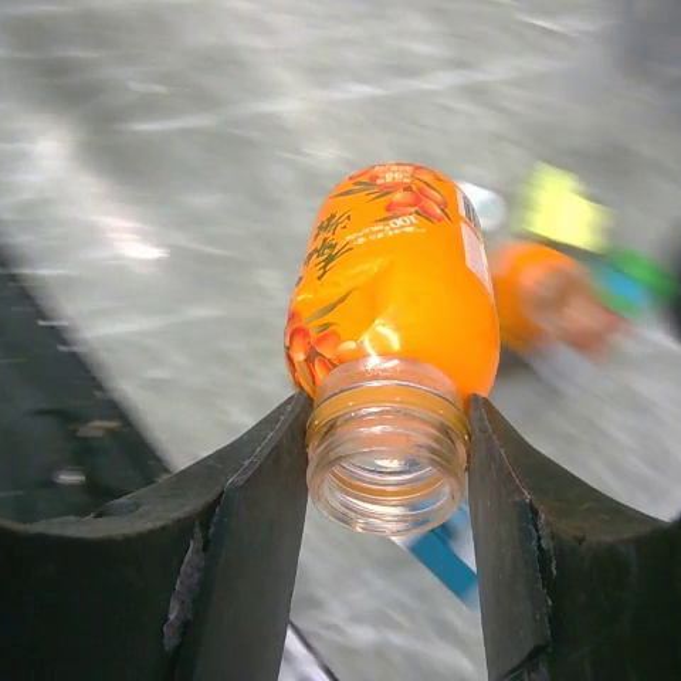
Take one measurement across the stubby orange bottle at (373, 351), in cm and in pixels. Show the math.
Actual size ≈ 5.9 cm
Edges: (289, 363), (498, 335)
Size in the image = √((498 - 289)² + (363 - 335)²) = 211 px
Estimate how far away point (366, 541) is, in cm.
41.0
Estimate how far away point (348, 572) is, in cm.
41.0
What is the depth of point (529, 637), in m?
0.07
